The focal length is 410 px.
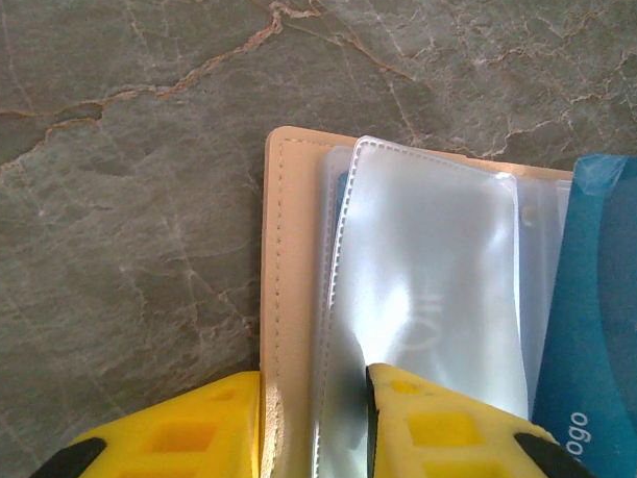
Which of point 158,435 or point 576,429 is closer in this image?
point 158,435

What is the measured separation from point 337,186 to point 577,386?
7.8 cm

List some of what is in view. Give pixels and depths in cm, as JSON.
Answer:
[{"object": "blue credit card", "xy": [595, 331], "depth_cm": 10.2}]

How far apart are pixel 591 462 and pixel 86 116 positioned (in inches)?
5.65

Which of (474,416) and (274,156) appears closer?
(474,416)

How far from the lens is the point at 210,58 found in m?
0.105

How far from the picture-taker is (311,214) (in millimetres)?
105

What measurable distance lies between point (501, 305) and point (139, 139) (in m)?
0.104

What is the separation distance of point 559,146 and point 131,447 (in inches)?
5.86

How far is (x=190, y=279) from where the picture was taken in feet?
0.313

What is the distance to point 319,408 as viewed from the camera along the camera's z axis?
9.5 centimetres

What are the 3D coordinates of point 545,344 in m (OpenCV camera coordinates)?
(0.060, 0.028, 0.108)

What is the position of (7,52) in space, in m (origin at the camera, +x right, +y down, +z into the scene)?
(-0.069, -0.042, 0.090)

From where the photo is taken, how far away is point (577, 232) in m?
0.107

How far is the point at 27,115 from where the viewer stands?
0.089m

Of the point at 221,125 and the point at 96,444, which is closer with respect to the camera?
the point at 96,444

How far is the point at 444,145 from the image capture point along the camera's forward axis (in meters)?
0.124

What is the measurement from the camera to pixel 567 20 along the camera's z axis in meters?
0.150
